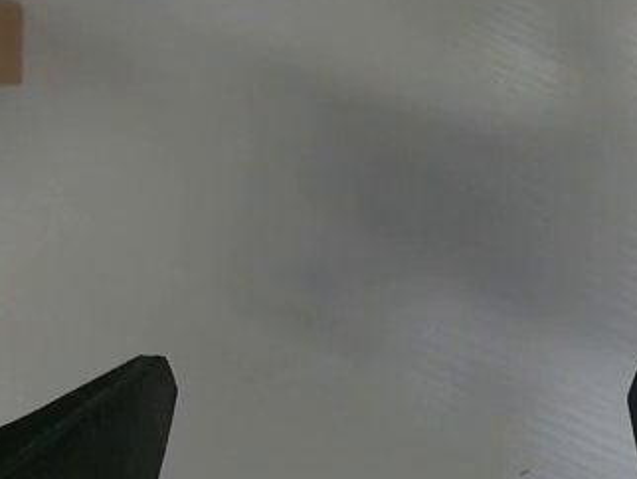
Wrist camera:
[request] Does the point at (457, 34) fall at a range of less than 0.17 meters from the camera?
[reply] No
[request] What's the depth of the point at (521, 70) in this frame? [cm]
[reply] ~25.4 centimeters
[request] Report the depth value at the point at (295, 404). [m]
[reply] ~0.313 meters
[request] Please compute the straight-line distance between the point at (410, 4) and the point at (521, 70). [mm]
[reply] ~43 millimeters
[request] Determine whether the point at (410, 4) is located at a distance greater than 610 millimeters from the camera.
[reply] No
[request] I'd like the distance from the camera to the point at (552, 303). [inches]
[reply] ~10.6 inches
